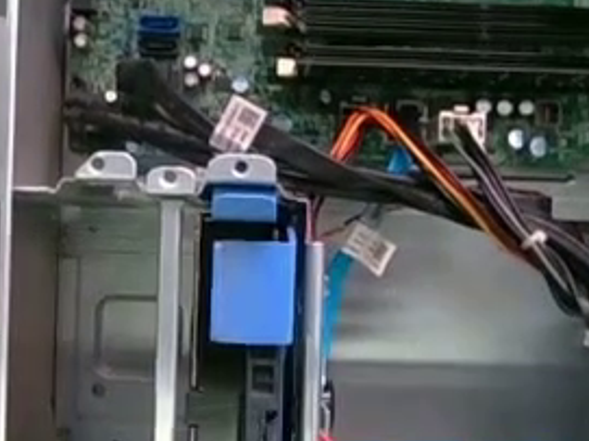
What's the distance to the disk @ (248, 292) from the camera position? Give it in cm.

21.7 cm

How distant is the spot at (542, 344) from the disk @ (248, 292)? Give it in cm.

20.5 cm

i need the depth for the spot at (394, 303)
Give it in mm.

376 mm

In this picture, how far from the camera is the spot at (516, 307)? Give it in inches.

14.9 in

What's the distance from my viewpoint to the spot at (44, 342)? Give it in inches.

13.4 in

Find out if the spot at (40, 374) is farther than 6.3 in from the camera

yes

